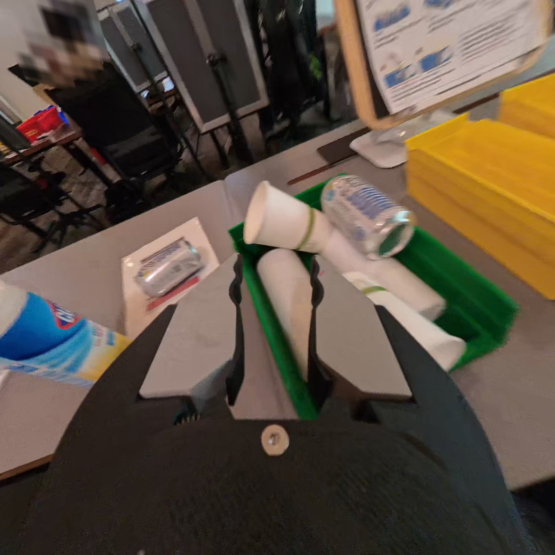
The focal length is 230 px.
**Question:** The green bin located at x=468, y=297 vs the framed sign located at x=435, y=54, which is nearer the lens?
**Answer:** the green bin

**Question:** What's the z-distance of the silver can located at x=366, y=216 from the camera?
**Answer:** 26.0 centimeters

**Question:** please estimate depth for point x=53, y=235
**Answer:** 245.4 centimeters

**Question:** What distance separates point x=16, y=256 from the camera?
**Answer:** 258.6 centimeters

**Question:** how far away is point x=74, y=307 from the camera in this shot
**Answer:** 53.7 centimeters

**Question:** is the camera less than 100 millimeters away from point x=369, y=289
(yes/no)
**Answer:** no

